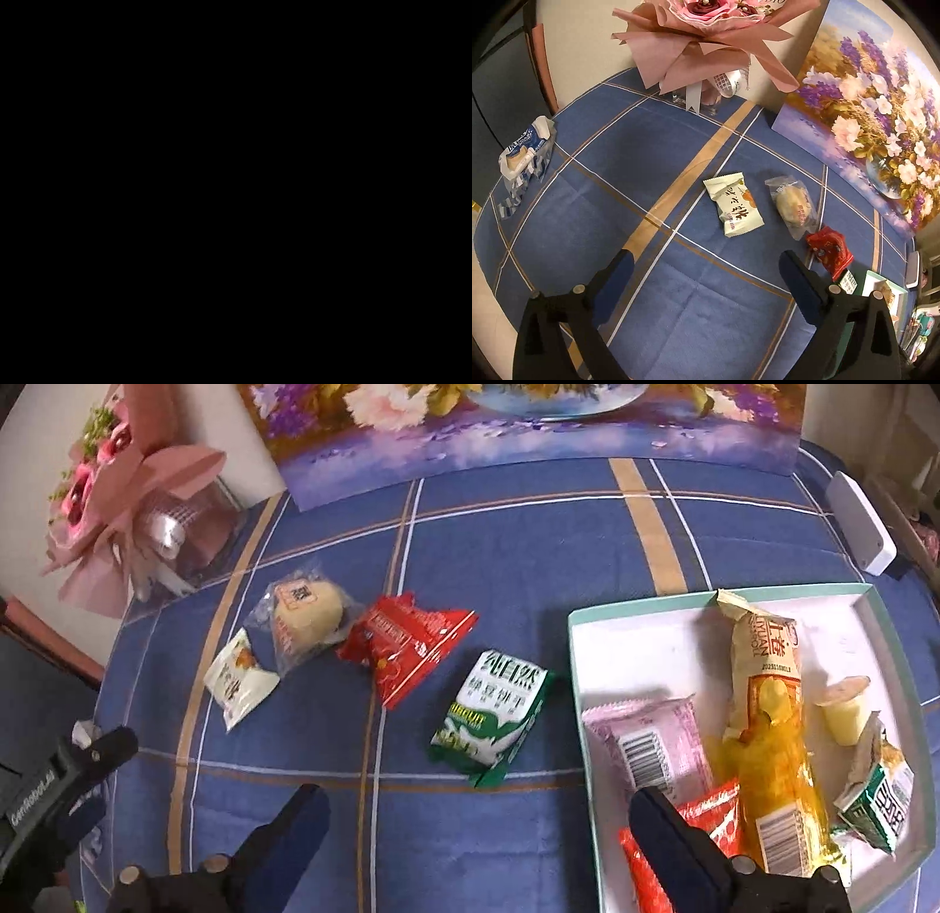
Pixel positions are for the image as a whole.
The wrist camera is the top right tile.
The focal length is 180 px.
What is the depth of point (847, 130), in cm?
26.6
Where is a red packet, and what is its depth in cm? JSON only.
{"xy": [830, 251], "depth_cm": 20.7}
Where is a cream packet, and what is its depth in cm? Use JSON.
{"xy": [734, 206], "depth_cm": 23.8}
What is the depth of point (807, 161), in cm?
33.5
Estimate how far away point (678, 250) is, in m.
0.219
